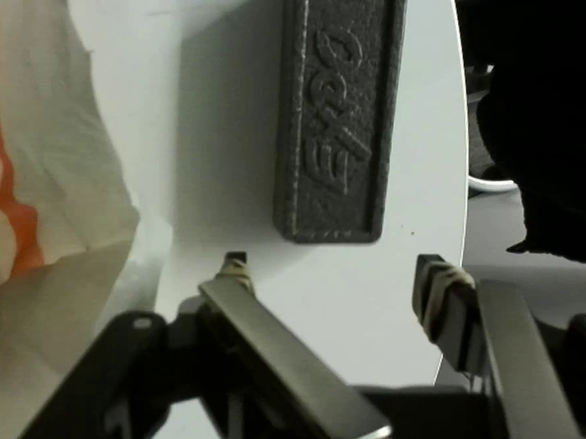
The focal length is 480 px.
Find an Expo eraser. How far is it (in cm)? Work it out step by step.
Pixel: (339, 108)
Opposite edges: (279, 103), (393, 112)
Apparent size = √((393 - 279)² + (112 - 103)²) = 114 px
Actual size ≈ 5.4 cm
Depth = focal length × actual size / apparent size = 480 × 5.4 / 114 = 22.7 cm
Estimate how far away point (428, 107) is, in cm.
26.0
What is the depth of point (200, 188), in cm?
25.6
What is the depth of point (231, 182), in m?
0.26
